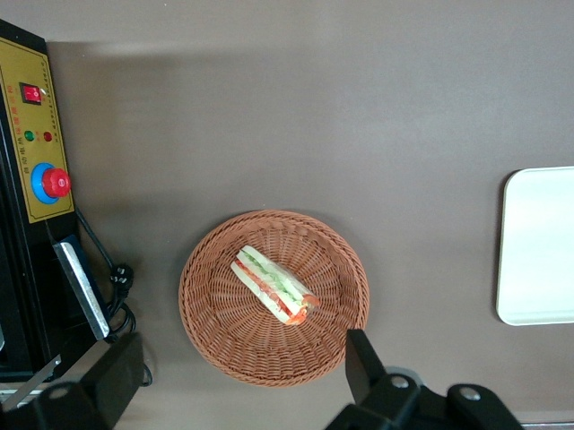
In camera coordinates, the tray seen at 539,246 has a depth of 56.6 centimeters.
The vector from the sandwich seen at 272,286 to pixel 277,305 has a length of 3.1 centimeters.
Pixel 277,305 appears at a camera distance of 46.4 centimeters.
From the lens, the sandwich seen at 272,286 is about 48.4 centimeters away.
